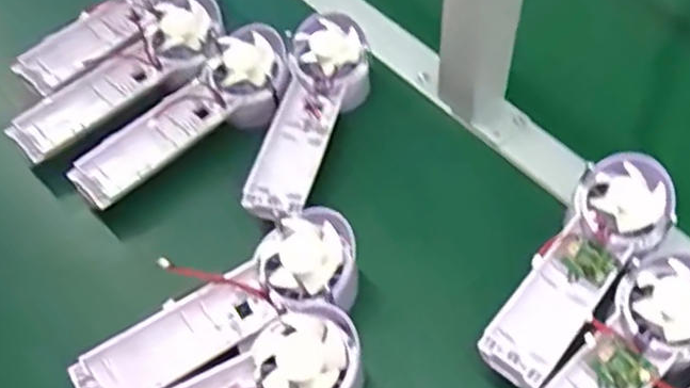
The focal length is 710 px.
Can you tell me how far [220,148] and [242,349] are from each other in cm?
16.3

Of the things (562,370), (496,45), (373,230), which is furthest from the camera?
(373,230)

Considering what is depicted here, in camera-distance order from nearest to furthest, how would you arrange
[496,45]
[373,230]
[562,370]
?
[562,370] → [496,45] → [373,230]

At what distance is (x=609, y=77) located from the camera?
712mm

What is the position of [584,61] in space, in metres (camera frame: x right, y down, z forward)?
(0.241, -0.133, 0.683)

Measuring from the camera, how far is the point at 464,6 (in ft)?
1.612

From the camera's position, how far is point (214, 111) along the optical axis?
54.2 cm

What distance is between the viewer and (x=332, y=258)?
0.434m

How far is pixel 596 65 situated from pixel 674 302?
0.351m

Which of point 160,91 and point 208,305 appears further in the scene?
point 160,91

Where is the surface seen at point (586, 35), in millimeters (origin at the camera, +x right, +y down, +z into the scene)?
(234, -153, 658)

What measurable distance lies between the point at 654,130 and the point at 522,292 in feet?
2.233

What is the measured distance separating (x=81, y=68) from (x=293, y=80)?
155 mm

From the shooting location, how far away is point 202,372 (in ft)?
1.364

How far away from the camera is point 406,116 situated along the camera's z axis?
1.881 ft

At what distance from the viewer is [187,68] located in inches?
21.65

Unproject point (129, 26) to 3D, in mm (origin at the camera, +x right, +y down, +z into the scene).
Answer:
(-172, -137, 593)

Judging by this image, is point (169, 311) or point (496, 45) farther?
point (496, 45)

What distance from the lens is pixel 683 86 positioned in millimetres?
927

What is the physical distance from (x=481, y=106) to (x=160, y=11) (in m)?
0.258

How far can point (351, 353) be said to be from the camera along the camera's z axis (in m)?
0.409

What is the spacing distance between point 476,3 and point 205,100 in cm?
21.1
